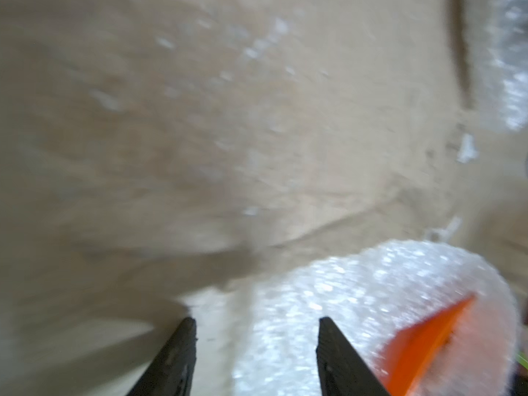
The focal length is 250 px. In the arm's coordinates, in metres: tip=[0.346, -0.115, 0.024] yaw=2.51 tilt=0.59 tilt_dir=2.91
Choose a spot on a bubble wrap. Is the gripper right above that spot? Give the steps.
Bubble wrap: pixel (378, 289)
Where the gripper would land: (243, 314)
Gap right in the picture ~ 0.095 m
Gap up in the picture ~ -0.022 m, after correcting for the viewing angle (in raw pixels, the point is above the landing spot)
Picture right, in the arm's axes = (cos(yaw), sin(yaw)) = (cos(2.51), sin(2.51)) = (-0.807, 0.590)
Picture up, in the arm's axes = (-sin(yaw), cos(yaw)) = (-0.590, -0.807)
Move = gap right * picture right + gap up * picture up = 0.095 * (-0.807, 0.590) + (-0.022) * (-0.590, -0.807) = (-0.064, 0.074) m
New position = tip + move = (0.346, -0.115) + (-0.064, 0.074) = (0.282, -0.041) m
Length of the move = sqrt((-0.064)**2 + 0.074**2) = 0.098 m
Lined up (within 0.02 m)? 0.098 >= 0.02, so no
